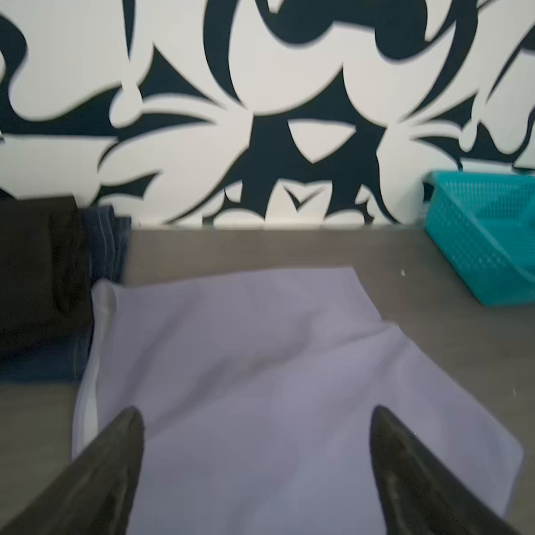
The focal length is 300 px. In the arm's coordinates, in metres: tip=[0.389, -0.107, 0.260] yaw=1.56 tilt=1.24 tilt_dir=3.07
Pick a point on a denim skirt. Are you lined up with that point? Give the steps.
Denim skirt: at (109, 239)
Going straight down, the gripper lands at: (199, 517)
Offset right in the picture ≈ -0.156 m
Offset up in the picture ≈ 0.274 m
Picture right, in the arm's axes = (cos(yaw), sin(yaw)) = (cos(1.56), sin(1.56)) = (0.011, 1.000)
Picture up, in the arm's axes = (-sin(yaw), cos(yaw)) = (-1.000, 0.011)
Move = offset right × picture right + offset up × picture up = -0.156 × (0.011, 1.000) + 0.274 × (-1.000, 0.011) = (-0.276, -0.153) m
New position = tip + move = (0.389, -0.107) + (-0.276, -0.153) = (0.113, -0.260) m
Distance to move = √((-0.276)² + (-0.153)²) = 0.316 m
Lined up (within 0.02 m)? 0.316 ≥ 0.02, so no
